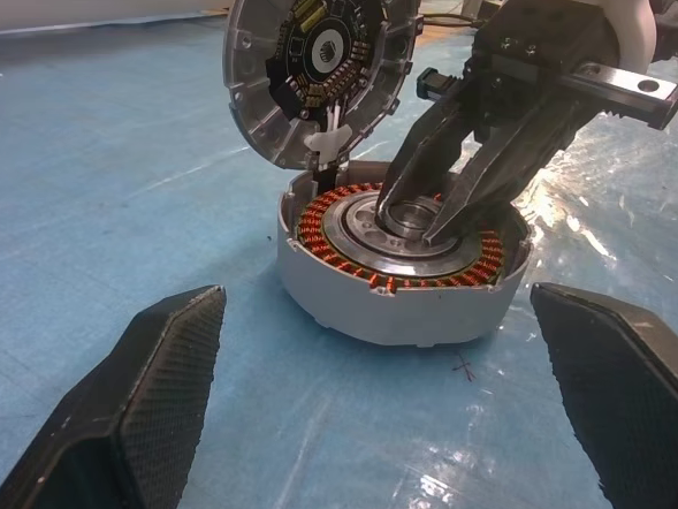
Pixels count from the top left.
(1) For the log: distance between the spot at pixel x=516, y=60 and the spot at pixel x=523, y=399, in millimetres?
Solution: About 121 millimetres, straight-line.
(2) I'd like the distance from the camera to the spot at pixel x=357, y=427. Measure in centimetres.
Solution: Approximately 13.4 centimetres.
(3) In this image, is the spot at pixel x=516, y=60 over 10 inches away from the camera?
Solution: Nope
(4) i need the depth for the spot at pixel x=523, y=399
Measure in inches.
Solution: 5.8 inches or so.
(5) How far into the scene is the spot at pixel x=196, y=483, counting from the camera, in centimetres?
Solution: Maybe 11.6 centimetres.
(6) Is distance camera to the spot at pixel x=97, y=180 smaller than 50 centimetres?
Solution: Yep
